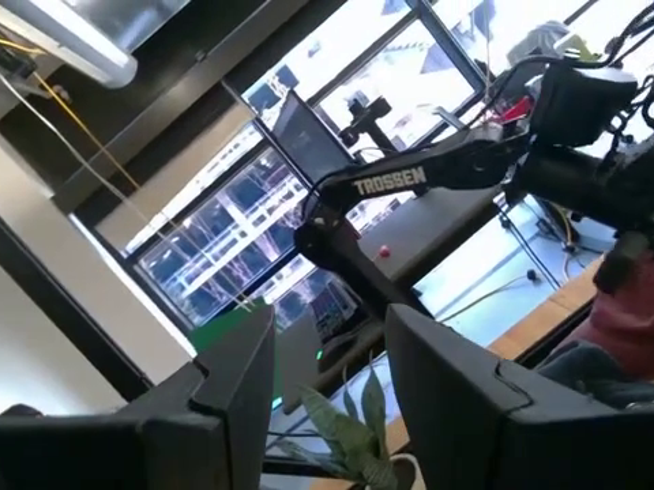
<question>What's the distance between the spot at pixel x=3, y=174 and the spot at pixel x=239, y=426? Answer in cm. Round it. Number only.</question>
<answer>398</answer>
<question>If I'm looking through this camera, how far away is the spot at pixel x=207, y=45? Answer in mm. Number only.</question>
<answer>3217</answer>
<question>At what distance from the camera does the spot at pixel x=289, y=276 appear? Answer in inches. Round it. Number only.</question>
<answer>140</answer>
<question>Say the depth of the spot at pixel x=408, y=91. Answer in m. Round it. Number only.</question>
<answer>3.48</answer>
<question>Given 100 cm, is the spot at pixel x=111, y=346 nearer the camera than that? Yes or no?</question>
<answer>Yes.</answer>
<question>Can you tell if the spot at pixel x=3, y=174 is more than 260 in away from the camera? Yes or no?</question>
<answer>No.</answer>
